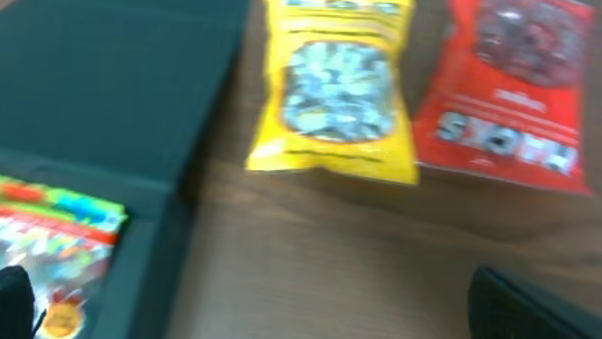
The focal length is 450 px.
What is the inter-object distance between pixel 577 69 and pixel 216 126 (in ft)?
0.851

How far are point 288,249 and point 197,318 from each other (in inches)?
2.90

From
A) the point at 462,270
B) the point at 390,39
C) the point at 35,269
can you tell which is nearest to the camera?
the point at 35,269

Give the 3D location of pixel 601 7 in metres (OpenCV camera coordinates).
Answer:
(0.244, -0.133, 0.389)

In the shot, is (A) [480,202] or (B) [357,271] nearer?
(B) [357,271]

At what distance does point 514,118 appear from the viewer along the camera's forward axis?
321mm

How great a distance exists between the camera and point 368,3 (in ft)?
1.154

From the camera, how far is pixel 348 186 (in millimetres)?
323

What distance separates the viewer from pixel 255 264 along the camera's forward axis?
30.1cm

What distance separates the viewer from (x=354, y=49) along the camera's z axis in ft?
1.077

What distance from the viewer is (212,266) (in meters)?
0.298

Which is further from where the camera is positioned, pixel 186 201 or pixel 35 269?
pixel 186 201

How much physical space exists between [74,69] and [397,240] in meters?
0.249

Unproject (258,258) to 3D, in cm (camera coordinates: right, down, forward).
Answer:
(-2.9, 5.9, 30.3)

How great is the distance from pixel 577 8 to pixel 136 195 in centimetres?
34.9

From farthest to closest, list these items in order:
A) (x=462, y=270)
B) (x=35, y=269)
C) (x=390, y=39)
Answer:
(x=390, y=39), (x=462, y=270), (x=35, y=269)

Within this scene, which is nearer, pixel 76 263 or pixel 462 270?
pixel 76 263

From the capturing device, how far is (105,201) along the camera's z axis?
0.898ft

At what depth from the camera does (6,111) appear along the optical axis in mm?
252

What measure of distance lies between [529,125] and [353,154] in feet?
0.394

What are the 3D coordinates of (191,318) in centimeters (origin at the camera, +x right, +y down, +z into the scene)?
(-7.0, 9.5, 28.7)

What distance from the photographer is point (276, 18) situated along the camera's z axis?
340mm

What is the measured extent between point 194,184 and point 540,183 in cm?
23.4
